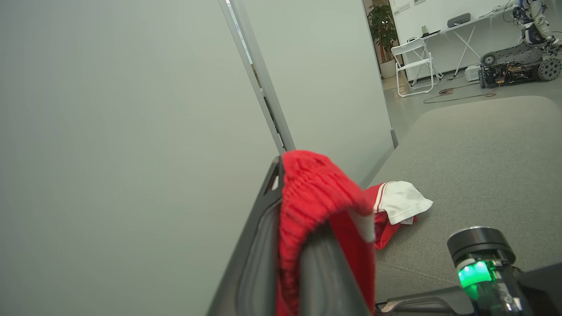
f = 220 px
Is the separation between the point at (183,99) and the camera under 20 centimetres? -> no
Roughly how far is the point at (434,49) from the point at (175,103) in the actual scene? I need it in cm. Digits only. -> 400.6
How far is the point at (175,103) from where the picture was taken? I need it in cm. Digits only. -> 51.6
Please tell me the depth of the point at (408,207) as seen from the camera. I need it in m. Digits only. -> 0.461
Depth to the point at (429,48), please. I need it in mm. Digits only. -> 3216
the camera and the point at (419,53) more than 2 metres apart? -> yes
